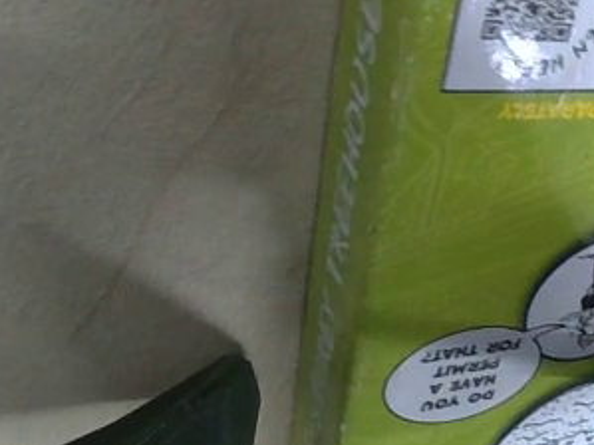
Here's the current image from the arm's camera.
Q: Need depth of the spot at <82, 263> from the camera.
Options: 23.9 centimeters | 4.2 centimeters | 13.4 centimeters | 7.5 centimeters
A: 13.4 centimeters
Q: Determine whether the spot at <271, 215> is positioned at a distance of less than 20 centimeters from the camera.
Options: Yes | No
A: Yes
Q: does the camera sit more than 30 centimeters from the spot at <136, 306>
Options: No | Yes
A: No
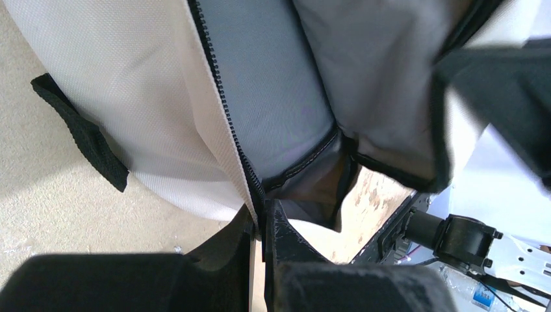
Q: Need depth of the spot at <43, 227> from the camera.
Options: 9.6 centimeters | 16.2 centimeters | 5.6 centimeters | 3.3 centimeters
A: 16.2 centimeters
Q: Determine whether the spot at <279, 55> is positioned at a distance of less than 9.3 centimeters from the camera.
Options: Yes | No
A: No
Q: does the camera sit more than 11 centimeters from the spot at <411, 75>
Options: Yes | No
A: Yes
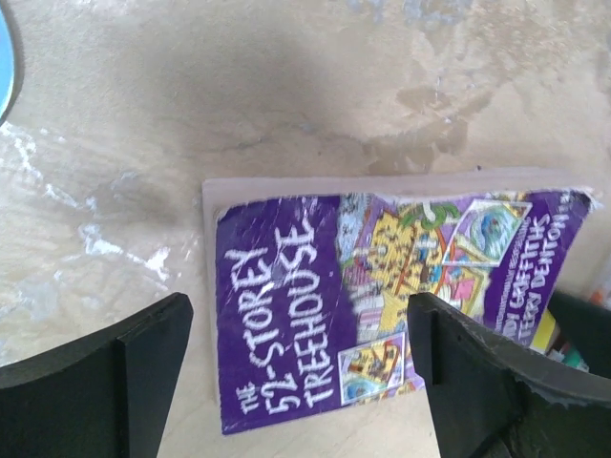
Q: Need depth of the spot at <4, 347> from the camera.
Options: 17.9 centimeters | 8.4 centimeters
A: 17.9 centimeters
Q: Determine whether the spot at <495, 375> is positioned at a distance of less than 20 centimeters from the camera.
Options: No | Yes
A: Yes
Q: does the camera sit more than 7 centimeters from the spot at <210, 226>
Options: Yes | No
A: Yes
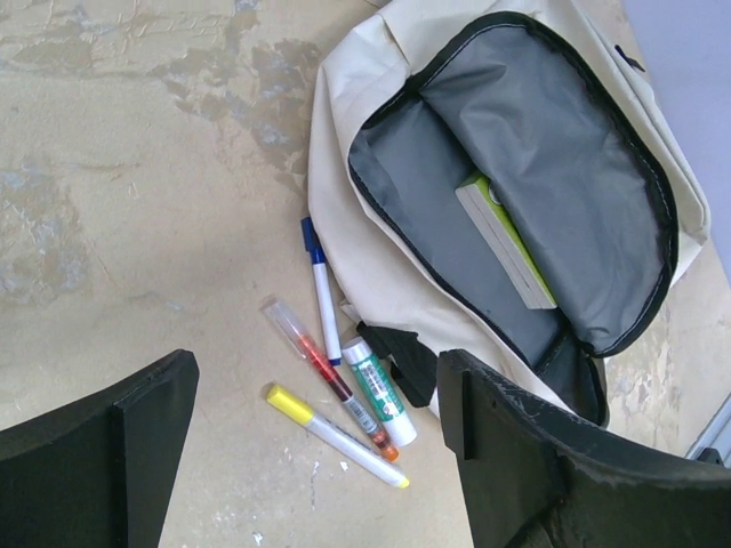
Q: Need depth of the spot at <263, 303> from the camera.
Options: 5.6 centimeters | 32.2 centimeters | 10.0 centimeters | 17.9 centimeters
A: 32.2 centimeters
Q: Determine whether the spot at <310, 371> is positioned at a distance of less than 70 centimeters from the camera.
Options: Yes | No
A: Yes
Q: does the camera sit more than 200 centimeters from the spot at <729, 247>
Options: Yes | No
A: No
